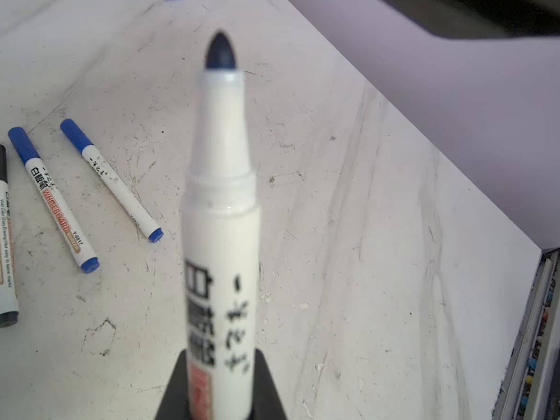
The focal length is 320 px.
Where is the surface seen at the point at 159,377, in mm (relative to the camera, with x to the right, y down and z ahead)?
(-87, 111, 223)

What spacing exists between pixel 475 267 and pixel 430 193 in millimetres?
103

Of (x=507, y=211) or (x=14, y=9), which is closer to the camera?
(x=14, y=9)

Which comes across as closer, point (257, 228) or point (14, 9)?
point (257, 228)

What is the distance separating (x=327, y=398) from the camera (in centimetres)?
28.0

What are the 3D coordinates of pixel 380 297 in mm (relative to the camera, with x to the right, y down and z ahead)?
(98, 83, 359)

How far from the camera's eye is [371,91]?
0.572 m

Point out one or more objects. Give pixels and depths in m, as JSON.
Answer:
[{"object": "blue-capped pen", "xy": [52, 198], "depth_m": 0.225}, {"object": "black-capped pen", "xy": [1, 232], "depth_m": 0.198}, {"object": "bare pen", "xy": [223, 251], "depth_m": 0.053}]

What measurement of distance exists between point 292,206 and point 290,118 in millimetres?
136

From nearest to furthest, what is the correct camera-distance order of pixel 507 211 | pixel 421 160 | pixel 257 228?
pixel 257 228, pixel 421 160, pixel 507 211

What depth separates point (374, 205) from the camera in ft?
1.404

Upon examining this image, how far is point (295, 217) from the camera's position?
35.6 centimetres

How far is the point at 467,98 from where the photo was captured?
1.909ft

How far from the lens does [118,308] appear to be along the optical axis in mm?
229

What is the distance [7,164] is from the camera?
9.07 inches

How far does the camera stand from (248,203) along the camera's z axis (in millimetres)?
53

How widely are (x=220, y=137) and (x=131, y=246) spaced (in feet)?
0.782

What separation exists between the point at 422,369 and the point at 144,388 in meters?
0.259
